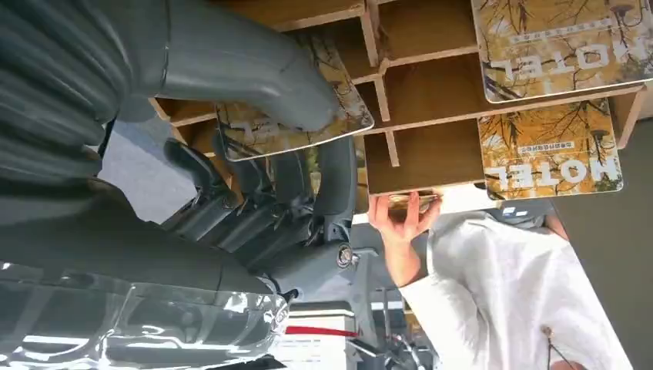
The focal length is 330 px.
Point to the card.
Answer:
(262, 139)

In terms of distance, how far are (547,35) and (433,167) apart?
77 millimetres

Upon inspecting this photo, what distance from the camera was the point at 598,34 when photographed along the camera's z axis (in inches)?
4.81

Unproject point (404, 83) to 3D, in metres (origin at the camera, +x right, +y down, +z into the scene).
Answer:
(0.039, -0.052, 0.167)

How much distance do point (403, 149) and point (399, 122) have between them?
0.03 m

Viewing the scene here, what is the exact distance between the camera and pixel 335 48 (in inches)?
5.67

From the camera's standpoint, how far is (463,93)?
158 mm

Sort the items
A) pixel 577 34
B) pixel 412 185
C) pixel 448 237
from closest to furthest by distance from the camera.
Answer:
pixel 577 34, pixel 412 185, pixel 448 237

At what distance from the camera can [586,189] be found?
0.15m

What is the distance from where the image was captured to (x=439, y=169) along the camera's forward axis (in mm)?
179

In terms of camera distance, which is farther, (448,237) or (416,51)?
(448,237)

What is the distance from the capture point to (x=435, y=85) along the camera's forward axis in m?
0.16

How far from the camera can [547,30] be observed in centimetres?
12.6

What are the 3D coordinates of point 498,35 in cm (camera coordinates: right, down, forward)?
(6.7, -6.0, 13.0)

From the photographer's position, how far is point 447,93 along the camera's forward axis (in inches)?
6.26

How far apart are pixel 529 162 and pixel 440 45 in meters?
0.07

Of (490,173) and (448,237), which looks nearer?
(490,173)

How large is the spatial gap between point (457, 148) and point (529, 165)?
0.117 ft
